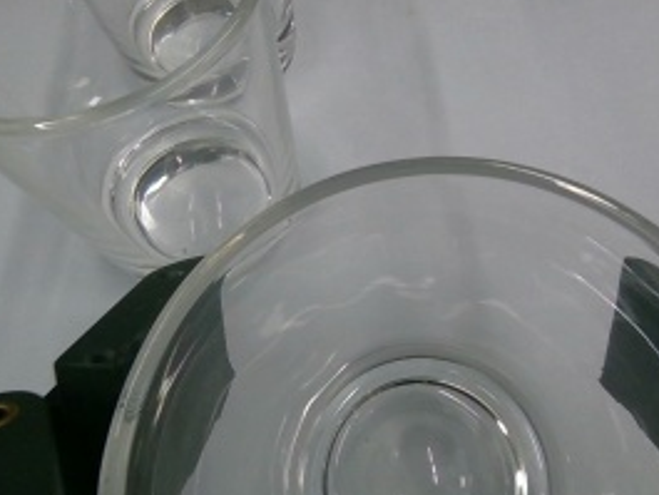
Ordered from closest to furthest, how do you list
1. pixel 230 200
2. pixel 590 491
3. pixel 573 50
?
pixel 590 491
pixel 230 200
pixel 573 50

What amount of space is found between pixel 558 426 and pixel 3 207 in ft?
0.616

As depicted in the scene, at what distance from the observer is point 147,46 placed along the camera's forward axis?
7.94 inches

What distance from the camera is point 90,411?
0.070m

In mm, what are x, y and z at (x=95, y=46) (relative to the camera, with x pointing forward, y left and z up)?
(225, 93, 81)

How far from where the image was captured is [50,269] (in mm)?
180

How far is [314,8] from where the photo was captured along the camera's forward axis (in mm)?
225

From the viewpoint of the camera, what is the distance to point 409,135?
7.46 inches

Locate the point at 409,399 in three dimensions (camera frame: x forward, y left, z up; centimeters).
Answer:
(12.6, -1.9, -3.6)

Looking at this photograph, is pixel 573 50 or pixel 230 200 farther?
pixel 573 50

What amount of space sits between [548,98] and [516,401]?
0.118 metres

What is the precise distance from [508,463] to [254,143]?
0.126 metres

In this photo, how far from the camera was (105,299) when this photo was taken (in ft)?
0.567

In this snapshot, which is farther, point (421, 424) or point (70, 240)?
point (70, 240)

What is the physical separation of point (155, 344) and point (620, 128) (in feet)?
0.566

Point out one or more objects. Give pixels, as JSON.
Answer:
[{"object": "glass", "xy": [471, 379]}]

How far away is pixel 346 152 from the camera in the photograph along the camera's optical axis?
18.9 cm

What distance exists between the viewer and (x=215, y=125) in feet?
0.620
